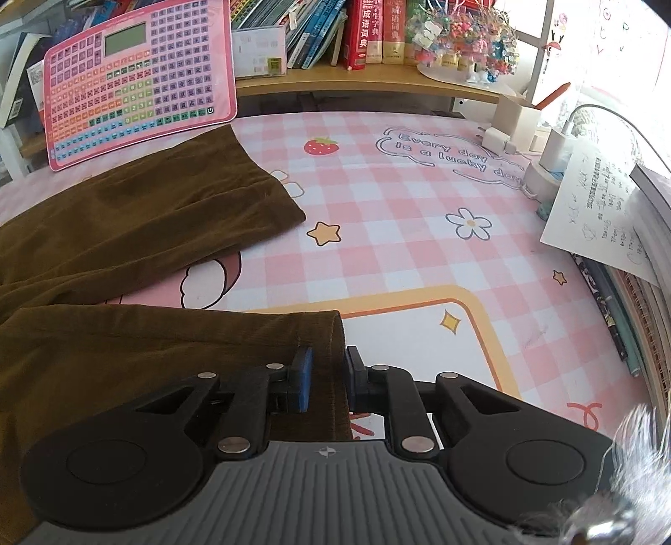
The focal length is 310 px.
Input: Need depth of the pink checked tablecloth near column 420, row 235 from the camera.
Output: 0.237 m
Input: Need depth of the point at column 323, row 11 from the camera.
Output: 0.339 m
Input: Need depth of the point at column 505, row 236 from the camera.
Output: 0.240 m
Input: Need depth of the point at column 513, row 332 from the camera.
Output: 0.183 m
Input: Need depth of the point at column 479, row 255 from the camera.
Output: 0.226 m
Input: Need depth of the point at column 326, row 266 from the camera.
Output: 0.216 m
